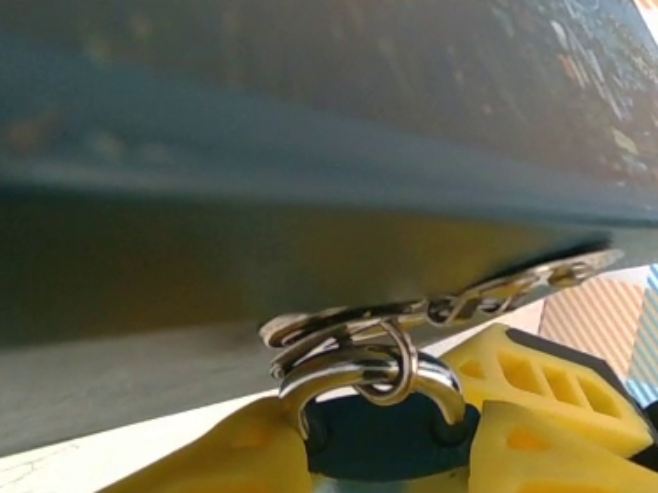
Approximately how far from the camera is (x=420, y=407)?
0.088m

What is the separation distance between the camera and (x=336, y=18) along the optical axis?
2.44 inches

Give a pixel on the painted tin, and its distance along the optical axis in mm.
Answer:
(188, 27), 49 mm

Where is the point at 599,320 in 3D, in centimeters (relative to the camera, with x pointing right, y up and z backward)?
(26.1, -7.1, -65.4)

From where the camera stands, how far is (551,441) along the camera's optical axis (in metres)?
0.077

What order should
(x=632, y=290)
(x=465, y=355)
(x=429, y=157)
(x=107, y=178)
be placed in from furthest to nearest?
(x=632, y=290) → (x=465, y=355) → (x=429, y=157) → (x=107, y=178)

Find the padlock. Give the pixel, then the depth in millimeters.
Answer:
[371, 437], 83 millimeters

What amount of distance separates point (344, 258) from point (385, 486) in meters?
0.024

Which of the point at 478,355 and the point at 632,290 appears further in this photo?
the point at 632,290

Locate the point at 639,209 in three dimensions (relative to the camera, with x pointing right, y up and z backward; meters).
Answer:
(0.046, 0.005, -0.097)

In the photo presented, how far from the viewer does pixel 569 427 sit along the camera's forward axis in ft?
0.451

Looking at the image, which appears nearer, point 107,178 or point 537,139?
point 107,178

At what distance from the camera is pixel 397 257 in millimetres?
72

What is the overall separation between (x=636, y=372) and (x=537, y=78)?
0.623 metres

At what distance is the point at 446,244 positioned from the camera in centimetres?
7.4

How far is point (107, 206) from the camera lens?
0.142ft

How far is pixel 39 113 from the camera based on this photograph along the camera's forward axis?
39 mm
